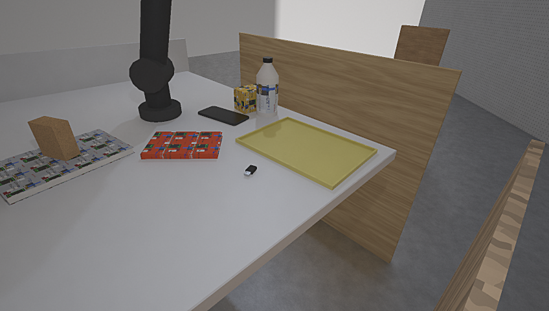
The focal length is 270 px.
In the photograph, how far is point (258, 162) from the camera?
641mm

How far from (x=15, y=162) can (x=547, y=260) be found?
6.970ft

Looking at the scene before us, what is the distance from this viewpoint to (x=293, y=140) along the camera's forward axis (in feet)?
2.42

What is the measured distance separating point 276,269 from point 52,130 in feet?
3.36

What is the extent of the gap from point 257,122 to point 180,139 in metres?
0.24

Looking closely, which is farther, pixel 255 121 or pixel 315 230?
pixel 315 230

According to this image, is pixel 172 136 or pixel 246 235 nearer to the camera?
pixel 246 235

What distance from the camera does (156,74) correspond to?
2.477 feet

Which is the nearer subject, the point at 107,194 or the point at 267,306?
the point at 107,194

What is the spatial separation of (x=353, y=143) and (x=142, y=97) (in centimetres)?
77.0

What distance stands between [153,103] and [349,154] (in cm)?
58.5

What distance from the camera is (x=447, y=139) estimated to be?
8.142 ft

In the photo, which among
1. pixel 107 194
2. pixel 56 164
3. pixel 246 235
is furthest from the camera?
pixel 56 164

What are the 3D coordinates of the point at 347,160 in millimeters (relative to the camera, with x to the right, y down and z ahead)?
(176, 12, 657)

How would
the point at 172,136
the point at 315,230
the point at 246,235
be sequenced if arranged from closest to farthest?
1. the point at 246,235
2. the point at 172,136
3. the point at 315,230

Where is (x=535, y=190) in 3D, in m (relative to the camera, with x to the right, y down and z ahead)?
(1.769, 0.240, 1.848)

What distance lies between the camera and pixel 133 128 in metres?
0.78

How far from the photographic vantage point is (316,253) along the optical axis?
135.0 centimetres

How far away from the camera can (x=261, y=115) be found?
87.4cm

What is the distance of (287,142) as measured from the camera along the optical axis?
725 mm

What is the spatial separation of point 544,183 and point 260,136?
89.90 inches

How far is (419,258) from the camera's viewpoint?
1342 mm

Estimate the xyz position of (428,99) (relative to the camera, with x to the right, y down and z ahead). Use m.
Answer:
(0.531, -0.193, 0.936)
